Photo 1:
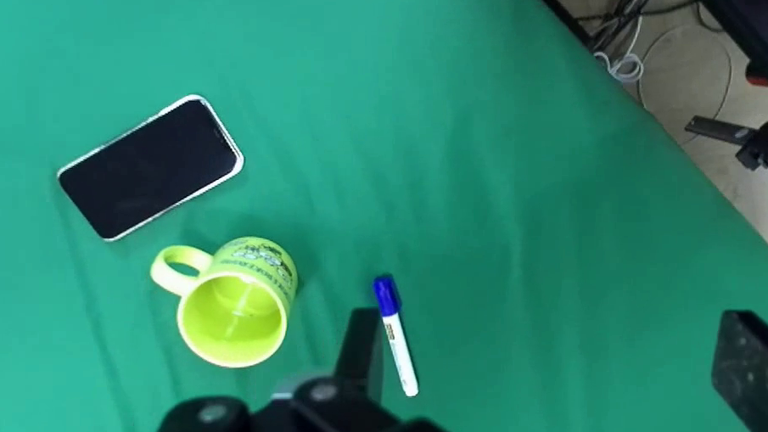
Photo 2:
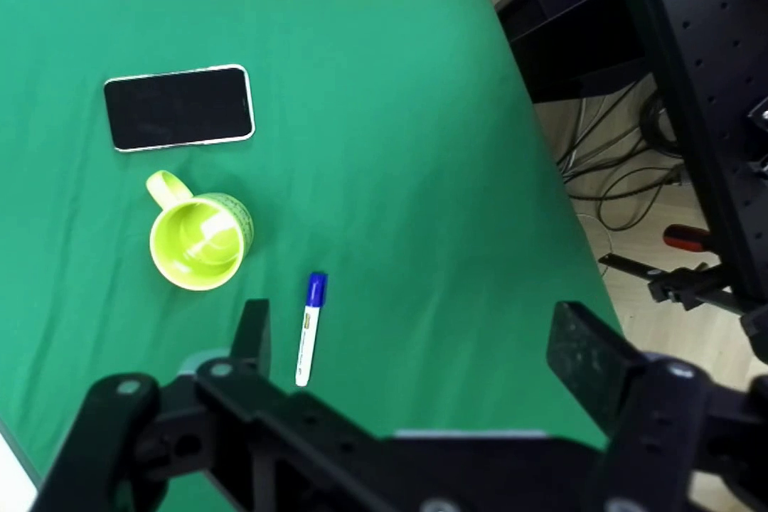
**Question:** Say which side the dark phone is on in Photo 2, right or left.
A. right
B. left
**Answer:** B

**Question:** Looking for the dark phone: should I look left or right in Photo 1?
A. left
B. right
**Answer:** A

